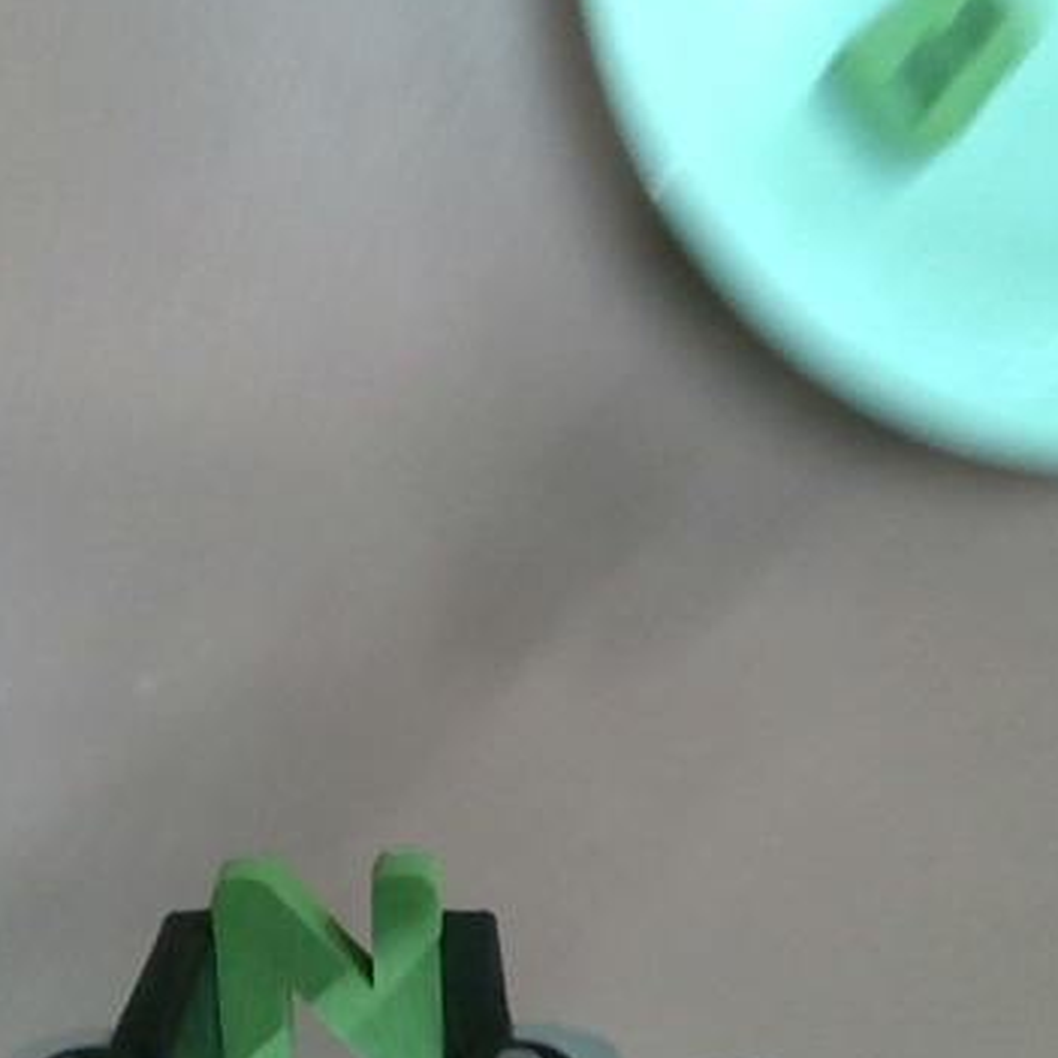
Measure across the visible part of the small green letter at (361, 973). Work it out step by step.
Physical size ≈ 2.8 cm
Edge pixels: (219, 977), (439, 972)
Size in pixels = √((439 - 219)² + (977 - 972)²) = 220 px
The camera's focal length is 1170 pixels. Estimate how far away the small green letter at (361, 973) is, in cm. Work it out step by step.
Distance from the camera = focal length × physical size / size in pixels = 1170 × 2.8 / 220 = 14.9 cm
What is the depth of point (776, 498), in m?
0.224
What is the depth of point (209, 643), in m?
0.227
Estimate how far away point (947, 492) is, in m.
0.224
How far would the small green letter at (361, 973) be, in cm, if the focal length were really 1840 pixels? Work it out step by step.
Distance from the camera = focal length × physical size / size in pixels = 1840 × 2.8 / 220 = 23.4 cm
